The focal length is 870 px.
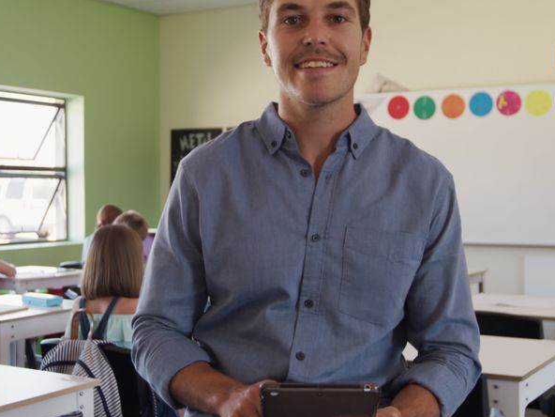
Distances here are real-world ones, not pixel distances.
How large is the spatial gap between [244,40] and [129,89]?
1187 mm

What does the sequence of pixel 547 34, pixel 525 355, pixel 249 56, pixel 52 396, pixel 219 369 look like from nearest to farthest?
pixel 219 369
pixel 52 396
pixel 525 355
pixel 547 34
pixel 249 56

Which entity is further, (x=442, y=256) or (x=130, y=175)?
(x=130, y=175)

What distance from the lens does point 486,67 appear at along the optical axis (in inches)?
278

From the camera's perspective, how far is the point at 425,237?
1.55 metres

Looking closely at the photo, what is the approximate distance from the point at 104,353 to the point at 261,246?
5.21 feet

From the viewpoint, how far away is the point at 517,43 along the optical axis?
22.8ft

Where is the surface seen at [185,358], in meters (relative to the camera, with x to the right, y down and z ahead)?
(-0.16, 0.26, 1.50)

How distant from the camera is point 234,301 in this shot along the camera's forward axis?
1515mm

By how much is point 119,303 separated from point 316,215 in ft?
6.51

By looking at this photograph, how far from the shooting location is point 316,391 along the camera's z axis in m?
1.27

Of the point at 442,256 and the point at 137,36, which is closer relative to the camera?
the point at 442,256

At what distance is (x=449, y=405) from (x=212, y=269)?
0.47m

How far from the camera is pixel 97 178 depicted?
7.94m

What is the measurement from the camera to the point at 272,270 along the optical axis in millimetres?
1493

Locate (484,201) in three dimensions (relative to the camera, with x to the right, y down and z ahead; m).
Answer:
(1.66, -0.06, 7.07)

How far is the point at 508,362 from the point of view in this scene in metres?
2.83

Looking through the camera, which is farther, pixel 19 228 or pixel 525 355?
pixel 19 228

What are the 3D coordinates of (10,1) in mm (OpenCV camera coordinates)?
(-2155, -1670, 6998)

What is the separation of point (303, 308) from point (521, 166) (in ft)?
18.9

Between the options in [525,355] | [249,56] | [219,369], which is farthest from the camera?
[249,56]

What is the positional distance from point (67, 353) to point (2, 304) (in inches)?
60.4

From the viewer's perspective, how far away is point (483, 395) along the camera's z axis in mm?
2637
